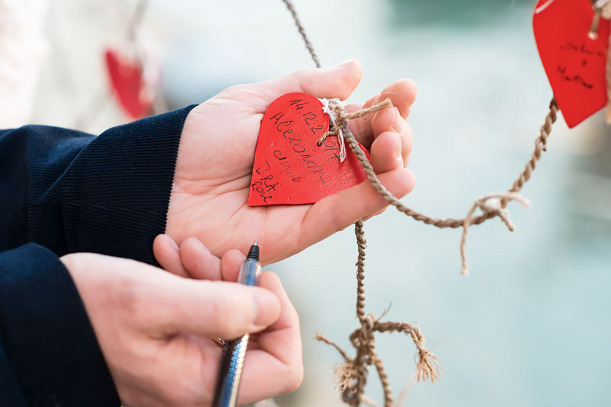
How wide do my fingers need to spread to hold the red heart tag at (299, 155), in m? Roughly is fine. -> roughly 0.07 m
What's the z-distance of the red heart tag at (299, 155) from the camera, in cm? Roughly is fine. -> It's roughly 31 cm from the lens.
